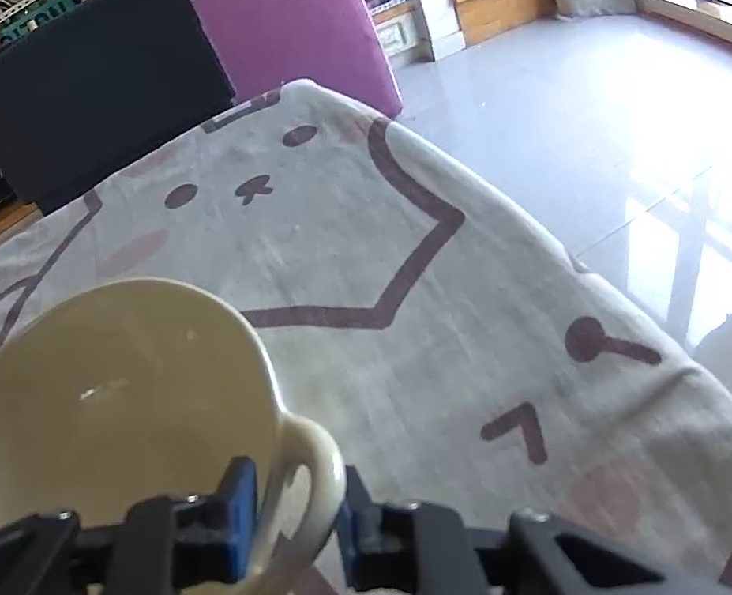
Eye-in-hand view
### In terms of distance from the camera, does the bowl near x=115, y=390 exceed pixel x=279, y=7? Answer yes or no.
No.

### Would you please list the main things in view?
Cream cup, gripper, patterned cloth, black and pink panels, tiled floor.

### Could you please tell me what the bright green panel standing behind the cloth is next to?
The bright panel behind the cloth is actually pinkish-purple, not green, and it is next to a black one.

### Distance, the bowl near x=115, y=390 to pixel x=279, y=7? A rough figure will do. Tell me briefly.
That's roughly 65 in.

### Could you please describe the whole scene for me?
A gripper with dark jaws is at the handle of a cream-coloured cup, above a pale cloth printed with cartoon animal faces. Behind the cloth are a black panel and a pinkish-purple one. To the right, a shiny tiled floor reflects bright light.

